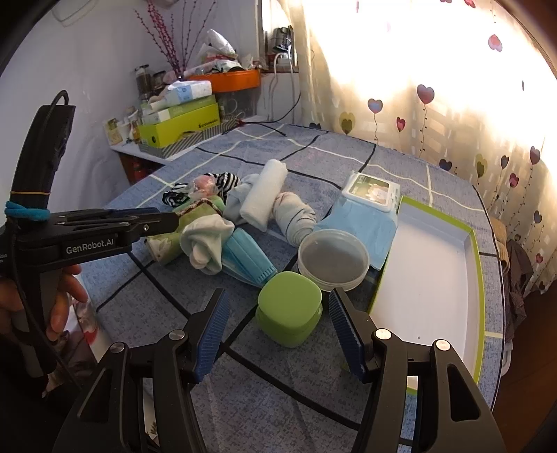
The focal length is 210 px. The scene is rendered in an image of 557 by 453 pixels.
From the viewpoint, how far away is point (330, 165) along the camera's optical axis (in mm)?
440

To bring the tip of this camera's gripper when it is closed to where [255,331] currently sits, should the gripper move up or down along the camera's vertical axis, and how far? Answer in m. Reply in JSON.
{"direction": "down", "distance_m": 0.059}

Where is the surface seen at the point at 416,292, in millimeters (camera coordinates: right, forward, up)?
(171, 220, -69)

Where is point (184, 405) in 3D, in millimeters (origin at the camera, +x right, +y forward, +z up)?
(-27, 42, -48)

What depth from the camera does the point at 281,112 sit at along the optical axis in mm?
772

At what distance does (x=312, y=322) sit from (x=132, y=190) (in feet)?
1.574

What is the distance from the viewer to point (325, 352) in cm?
18.2

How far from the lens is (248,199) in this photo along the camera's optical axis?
0.280 metres

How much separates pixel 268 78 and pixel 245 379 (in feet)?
3.054

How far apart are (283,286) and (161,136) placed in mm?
622

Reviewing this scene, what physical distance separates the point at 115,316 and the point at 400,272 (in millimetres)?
368

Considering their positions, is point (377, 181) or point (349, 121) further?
point (349, 121)

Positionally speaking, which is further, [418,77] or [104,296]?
[418,77]

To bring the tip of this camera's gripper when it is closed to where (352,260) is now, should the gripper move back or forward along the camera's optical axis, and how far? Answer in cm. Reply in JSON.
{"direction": "forward", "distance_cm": 6.4}

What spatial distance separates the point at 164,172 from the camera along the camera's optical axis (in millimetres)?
455

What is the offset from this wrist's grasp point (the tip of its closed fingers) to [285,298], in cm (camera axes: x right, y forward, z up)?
(0.5, 3.7, -1.2)

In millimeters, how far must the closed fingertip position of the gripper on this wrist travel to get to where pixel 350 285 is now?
76

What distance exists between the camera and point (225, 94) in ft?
2.186

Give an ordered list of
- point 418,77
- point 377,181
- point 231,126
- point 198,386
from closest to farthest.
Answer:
point 198,386 → point 377,181 → point 418,77 → point 231,126

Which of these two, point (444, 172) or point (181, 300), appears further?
point (444, 172)

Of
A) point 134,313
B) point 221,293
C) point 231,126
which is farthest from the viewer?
point 231,126

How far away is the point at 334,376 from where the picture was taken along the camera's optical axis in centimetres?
16.3

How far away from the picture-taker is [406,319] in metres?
0.197

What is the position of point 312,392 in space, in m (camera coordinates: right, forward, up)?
(0.031, 0.153, -0.140)

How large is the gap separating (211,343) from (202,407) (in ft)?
0.433

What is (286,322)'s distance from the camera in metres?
0.151

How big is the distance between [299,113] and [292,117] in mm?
30
